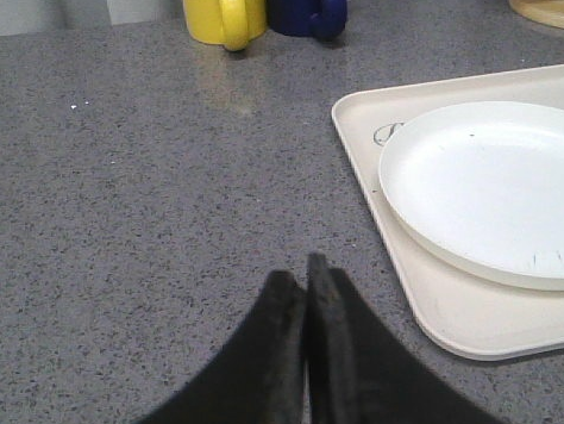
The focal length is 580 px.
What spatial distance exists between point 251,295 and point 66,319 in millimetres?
105

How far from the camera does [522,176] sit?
1.344 feet

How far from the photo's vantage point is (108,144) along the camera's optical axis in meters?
0.479

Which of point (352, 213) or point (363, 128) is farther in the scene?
point (363, 128)

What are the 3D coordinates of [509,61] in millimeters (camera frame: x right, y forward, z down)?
(220, 552, -145)

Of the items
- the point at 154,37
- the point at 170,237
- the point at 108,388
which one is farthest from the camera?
the point at 154,37

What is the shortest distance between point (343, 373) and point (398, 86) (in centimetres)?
47.6

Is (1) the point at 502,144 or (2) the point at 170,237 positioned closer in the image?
(2) the point at 170,237

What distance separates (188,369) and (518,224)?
0.222m

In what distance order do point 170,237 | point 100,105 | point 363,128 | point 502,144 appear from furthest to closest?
1. point 100,105
2. point 363,128
3. point 502,144
4. point 170,237

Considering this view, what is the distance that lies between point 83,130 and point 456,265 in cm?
32.6

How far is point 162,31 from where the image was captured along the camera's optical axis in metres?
0.651

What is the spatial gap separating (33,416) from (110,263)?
102 mm

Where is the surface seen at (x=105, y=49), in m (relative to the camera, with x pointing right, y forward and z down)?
(-0.188, 0.622, -0.173)

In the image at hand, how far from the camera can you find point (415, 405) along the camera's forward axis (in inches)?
2.81

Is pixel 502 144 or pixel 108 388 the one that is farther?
pixel 502 144

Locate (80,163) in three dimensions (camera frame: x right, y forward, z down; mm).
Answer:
(-157, 461, -38)

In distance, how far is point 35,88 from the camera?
1.843 ft

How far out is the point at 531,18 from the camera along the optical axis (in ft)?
2.029

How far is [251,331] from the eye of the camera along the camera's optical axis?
95mm

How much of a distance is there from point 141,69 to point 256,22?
131mm

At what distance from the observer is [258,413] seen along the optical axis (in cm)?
7.0

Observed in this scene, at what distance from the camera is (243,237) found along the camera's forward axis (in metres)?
0.384
